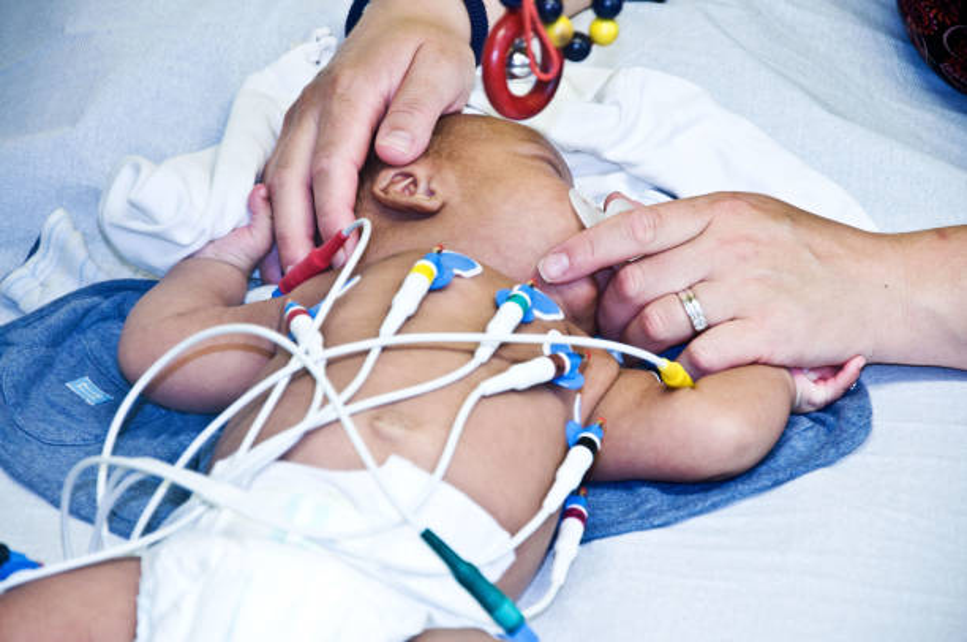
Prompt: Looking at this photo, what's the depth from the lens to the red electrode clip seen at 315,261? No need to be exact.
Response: Looks like 50 cm.

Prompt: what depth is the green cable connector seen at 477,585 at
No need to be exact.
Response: Around 38 cm.

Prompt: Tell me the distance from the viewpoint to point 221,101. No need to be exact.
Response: It's 67 cm away.

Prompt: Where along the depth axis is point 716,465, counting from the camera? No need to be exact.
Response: About 47 cm.

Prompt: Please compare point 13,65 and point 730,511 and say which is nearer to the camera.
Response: Going with point 730,511.

